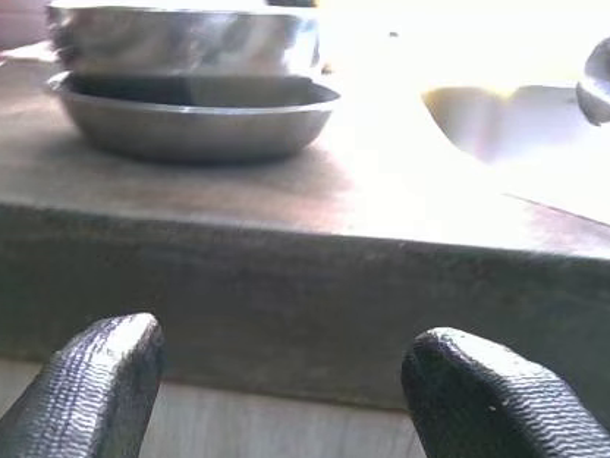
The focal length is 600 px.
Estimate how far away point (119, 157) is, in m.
0.307
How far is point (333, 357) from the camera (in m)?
0.249
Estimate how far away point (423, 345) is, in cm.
10.0
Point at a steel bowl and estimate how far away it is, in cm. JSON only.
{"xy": [98, 37], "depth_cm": 27.3}
